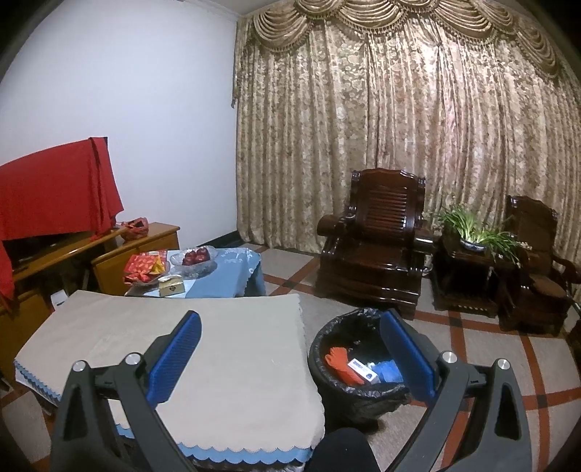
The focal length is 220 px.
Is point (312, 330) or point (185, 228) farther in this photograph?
point (185, 228)

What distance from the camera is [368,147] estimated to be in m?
1.929

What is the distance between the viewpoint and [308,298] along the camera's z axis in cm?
176.3

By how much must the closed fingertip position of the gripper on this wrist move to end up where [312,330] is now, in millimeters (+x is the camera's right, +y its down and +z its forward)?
(139, 509, 1272)

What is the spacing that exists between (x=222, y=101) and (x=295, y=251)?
7.091 ft

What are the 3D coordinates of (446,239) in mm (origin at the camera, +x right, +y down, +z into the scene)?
(1297, -67, 1535)

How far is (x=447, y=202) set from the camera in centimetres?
164.9

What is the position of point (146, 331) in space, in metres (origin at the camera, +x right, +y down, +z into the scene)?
(-0.530, 0.309, 0.652)

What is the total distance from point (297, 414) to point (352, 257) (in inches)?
51.46

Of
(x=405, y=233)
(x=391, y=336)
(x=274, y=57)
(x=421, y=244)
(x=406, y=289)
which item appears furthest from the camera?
(x=274, y=57)

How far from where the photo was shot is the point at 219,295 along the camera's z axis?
91.6 centimetres

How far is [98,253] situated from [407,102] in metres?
2.926

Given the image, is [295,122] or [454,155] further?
[295,122]

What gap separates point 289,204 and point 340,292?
50.15 inches

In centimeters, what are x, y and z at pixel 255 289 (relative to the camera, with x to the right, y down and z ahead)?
(-23.5, 28.2, 145.5)

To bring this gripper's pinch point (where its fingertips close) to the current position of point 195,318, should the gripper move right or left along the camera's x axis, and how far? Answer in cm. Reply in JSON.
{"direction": "left", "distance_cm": 5.2}

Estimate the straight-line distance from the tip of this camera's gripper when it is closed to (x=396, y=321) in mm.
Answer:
60

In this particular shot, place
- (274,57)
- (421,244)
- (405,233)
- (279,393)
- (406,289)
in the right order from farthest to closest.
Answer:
(274,57) → (405,233) → (406,289) → (421,244) → (279,393)

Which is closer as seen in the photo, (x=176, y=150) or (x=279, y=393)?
(x=279, y=393)

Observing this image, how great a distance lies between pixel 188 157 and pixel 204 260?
1.625m

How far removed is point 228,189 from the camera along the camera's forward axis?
2801 millimetres

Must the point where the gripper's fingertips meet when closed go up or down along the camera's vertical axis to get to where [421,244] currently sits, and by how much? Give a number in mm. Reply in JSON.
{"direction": "up", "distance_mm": 58}

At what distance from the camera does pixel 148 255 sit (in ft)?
3.297

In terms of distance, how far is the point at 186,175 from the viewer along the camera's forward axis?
7.078 ft

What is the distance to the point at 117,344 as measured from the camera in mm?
563

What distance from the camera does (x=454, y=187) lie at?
1590 mm

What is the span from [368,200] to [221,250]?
4.536ft
